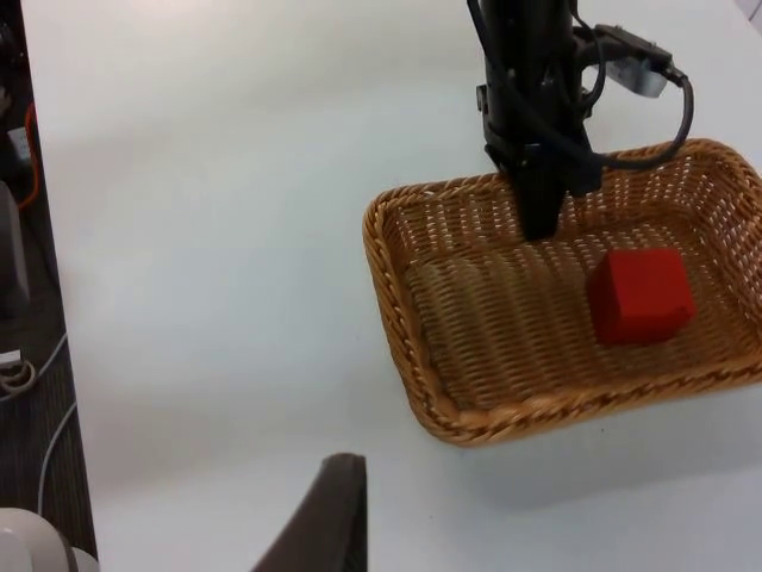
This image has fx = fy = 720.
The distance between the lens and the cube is 47.8 cm.
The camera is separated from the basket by 47.0 cm.
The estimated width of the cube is 6.9 cm.
